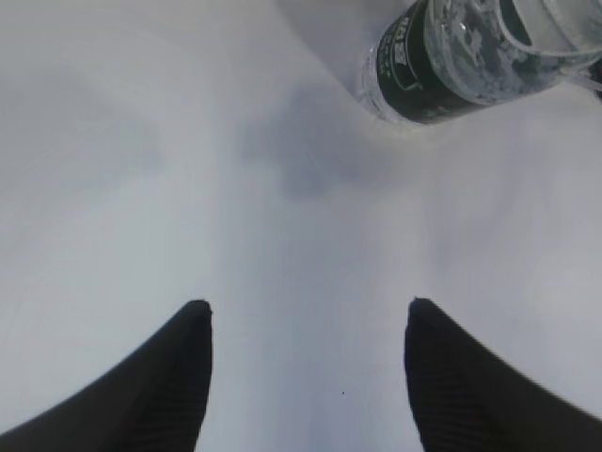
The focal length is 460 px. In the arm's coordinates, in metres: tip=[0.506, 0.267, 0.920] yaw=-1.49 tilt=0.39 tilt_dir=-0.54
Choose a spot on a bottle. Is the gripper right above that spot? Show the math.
Bottle: at (454, 58)
Spot straight below the gripper: (247, 252)
Gap right in the picture: about 0.070 m
Gap up in the picture: about 0.088 m
Picture right, in the arm's axes = (cos(yaw), sin(yaw)) = (cos(-1.49), sin(-1.49)) = (0.081, -0.997)
Picture up, in the arm's axes = (-sin(yaw), cos(yaw)) = (0.997, 0.081)
Move = gap right * picture right + gap up * picture up = 0.070 * (0.081, -0.997) + 0.088 * (0.997, 0.081) = (0.093, -0.063) m
Target = tip + move = (0.506, 0.267) + (0.093, -0.063) = (0.599, 0.204) m
Distance to move = sqrt(0.093^2 + (-0.063)^2) = 0.112 m
Lined up (within 0.02 m)? 0.112 >= 0.02, so no
